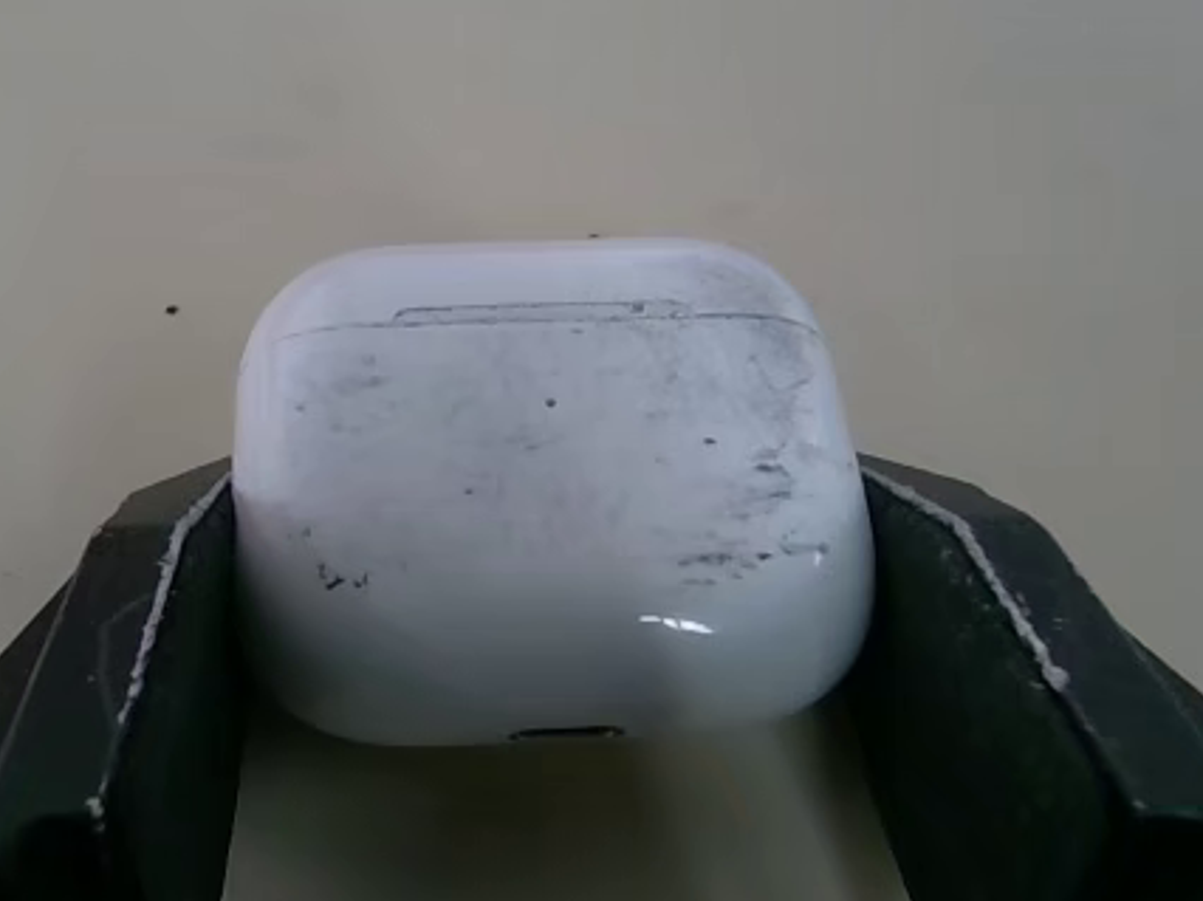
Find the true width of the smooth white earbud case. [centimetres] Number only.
4.5
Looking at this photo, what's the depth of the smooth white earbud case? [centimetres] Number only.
8.0
